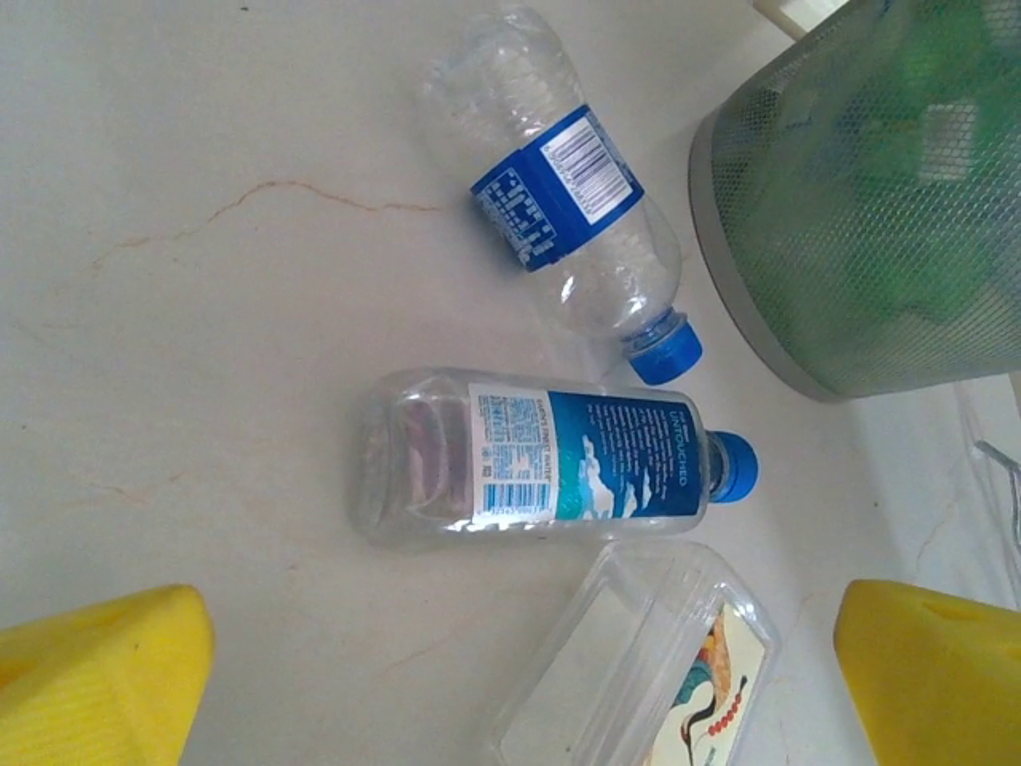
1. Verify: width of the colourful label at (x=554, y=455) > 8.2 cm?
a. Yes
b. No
b
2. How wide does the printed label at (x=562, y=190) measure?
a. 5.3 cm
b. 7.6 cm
a
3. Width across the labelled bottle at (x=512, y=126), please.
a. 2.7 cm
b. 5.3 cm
b
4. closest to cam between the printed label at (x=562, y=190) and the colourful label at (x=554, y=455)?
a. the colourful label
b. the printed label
a
